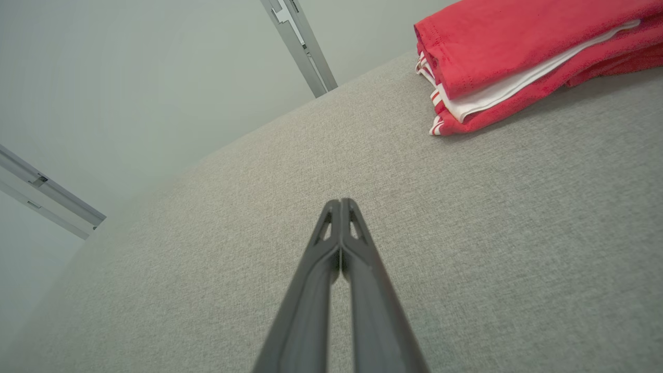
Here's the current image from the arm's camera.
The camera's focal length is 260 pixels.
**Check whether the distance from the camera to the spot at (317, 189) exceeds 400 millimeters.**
Nope.

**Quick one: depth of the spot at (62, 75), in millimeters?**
The spot at (62, 75) sits about 670 millimeters away.

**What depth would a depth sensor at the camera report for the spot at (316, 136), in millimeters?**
Close to 329 millimeters.

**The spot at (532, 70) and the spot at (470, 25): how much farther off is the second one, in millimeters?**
Looks like 50 millimeters.

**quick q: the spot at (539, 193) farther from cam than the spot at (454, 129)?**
Nope.

